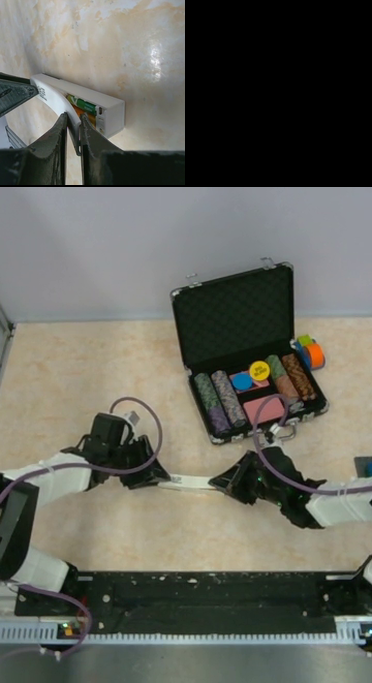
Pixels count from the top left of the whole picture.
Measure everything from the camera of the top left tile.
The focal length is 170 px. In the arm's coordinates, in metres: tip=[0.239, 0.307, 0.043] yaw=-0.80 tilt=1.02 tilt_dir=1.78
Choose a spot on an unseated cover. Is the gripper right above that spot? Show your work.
Unseated cover: pixel (48, 96)
Spot straight below the gripper: (100, 106)
Offset right in the picture ≈ -0.053 m
Offset up in the picture ≈ 0.000 m
Picture right, in the arm's axes = (cos(yaw), sin(yaw)) = (cos(-0.80), sin(-0.80)) = (0.697, -0.717)
Picture up, in the arm's axes = (-sin(yaw), cos(yaw)) = (0.717, 0.697)
Move = offset right * picture right + offset up * picture up = -0.053 * (0.697, -0.717) + 0.000 * (0.717, 0.697) = (-0.037, 0.038) m
Target = tip + move = (0.239, 0.307) + (-0.037, 0.038) = (0.202, 0.345) m
Length of the move = sqrt((-0.037)^2 + 0.038^2) = 0.053 m
Lined up (within 0.02 m)? 0.053 >= 0.02, so no
